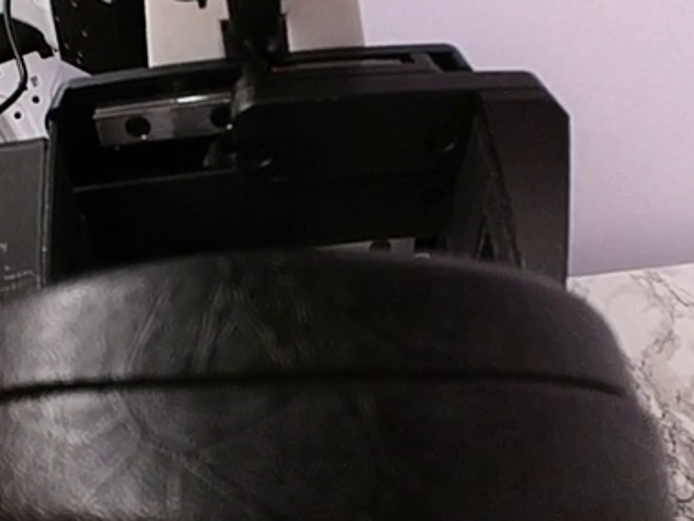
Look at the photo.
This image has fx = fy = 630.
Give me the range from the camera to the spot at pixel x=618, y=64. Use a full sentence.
The z-distance from the camera to the spot at pixel x=618, y=64 is 62.1 cm.
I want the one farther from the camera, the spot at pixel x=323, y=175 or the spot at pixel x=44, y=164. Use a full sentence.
Of the spot at pixel x=323, y=175 and the spot at pixel x=44, y=164, the more remote from the camera is the spot at pixel x=323, y=175.
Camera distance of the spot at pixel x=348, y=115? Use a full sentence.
From the viewpoint of this photo, the spot at pixel x=348, y=115 is 12.6 cm away.
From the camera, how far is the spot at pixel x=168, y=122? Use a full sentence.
Seen from the camera, the spot at pixel x=168, y=122 lies at a depth of 13.4 cm.
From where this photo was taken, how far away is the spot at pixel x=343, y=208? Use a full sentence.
The estimated depth of the spot at pixel x=343, y=208 from the camera is 14.2 cm.
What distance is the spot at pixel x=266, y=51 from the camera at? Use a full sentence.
The depth of the spot at pixel x=266, y=51 is 14.3 cm.
